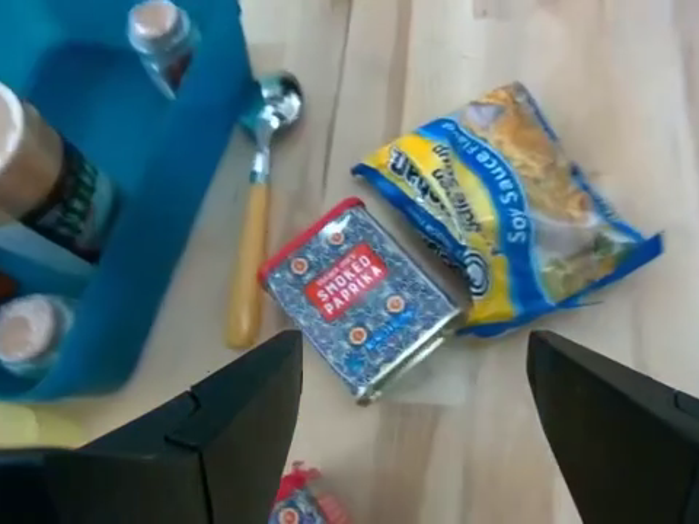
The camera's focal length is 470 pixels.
<question>Give the distance from the end effector fingertips to the paprika tin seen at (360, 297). Measure in centimeters.</question>
<answer>11.2</answer>
<question>Could you work out how far sideways the hand has to go to line up with the packet, in centimeters? Use signs: + is left.</question>
<answer>-5.5</answer>
<question>Tell me how much farther the gripper must advance to line up with the packet. Measure in centimeters.</question>
<answer>14.4</answer>
